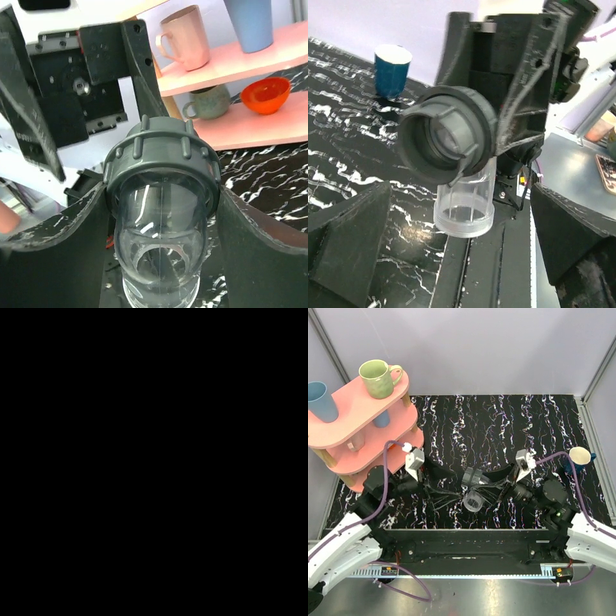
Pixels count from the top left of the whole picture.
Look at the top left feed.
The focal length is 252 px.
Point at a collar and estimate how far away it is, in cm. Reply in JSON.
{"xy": [161, 164], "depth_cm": 11.5}
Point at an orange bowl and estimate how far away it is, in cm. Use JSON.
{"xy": [265, 95], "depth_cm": 60.7}
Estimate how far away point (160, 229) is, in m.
0.11
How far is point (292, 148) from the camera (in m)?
0.53
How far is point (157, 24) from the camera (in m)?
0.67
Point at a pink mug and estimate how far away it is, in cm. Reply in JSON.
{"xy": [185, 38], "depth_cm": 50.2}
